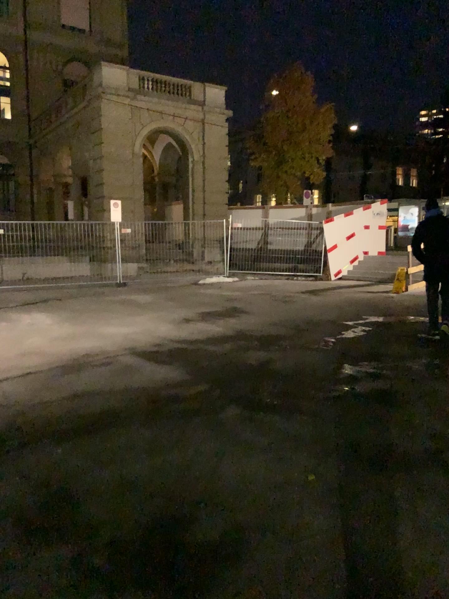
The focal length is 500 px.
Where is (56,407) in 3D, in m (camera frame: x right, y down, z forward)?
(-1.41, 0.96, 4.18)

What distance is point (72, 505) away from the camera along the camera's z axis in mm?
2641

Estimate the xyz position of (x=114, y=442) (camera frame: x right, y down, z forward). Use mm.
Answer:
(-754, 1033, 3449)

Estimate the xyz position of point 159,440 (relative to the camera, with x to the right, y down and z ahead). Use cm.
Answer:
(-45, 102, 347)

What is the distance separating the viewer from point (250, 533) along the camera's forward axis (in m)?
2.37

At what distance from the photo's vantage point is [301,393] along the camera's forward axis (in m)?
4.38

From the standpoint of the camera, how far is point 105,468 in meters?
3.06

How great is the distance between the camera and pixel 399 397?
13.6 feet

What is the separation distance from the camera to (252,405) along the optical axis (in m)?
4.13

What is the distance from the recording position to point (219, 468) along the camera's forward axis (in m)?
3.02

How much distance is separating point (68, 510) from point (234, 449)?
3.68ft

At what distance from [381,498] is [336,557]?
56 centimetres

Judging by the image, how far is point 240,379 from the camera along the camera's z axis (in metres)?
4.81

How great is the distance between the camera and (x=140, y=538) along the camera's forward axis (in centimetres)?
235

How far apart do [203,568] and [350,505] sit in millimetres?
869
